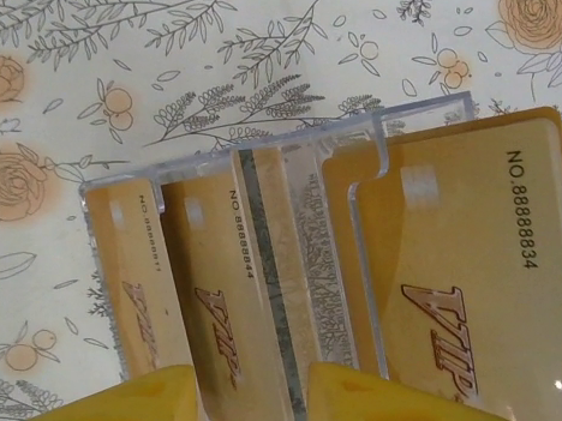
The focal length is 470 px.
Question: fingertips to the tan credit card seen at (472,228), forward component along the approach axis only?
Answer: I'd say 2.0 centimetres.

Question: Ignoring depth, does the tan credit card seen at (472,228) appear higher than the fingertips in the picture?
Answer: Yes.

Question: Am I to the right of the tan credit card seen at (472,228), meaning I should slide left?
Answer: no

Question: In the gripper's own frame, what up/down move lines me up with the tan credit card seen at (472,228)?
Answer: Shift 2.4 centimetres up.

